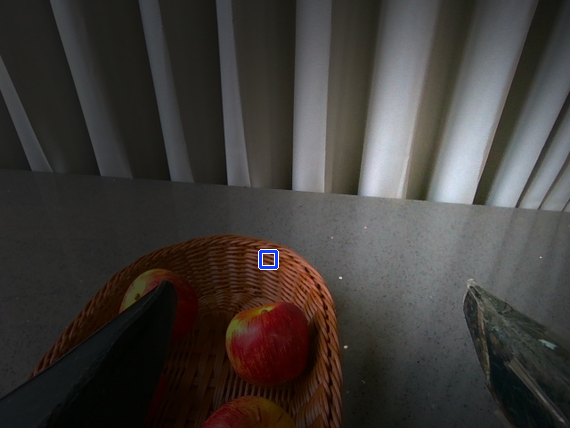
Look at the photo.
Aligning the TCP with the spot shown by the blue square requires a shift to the left.
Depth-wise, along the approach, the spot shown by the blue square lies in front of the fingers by 25.9 cm.
